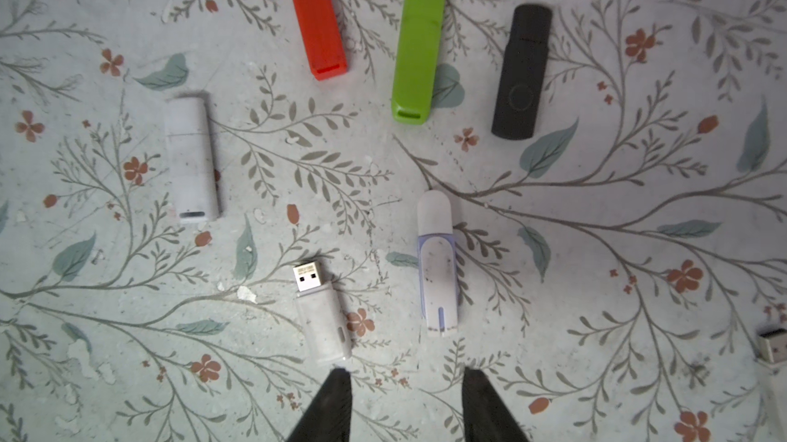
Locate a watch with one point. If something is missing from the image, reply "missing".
missing
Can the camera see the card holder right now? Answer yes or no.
no
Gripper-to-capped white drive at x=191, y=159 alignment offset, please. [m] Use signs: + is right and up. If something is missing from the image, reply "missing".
(-0.108, 0.043)
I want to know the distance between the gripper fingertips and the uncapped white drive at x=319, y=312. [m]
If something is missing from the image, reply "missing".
0.073
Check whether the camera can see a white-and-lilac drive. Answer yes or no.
yes
